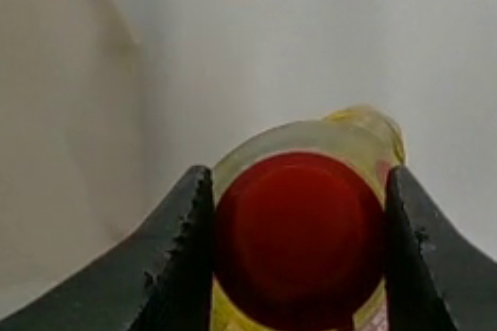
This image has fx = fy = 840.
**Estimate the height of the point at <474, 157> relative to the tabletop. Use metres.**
about 0.000 m

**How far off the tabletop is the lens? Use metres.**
about 0.502 m

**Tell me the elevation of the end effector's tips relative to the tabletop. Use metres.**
about 0.353 m

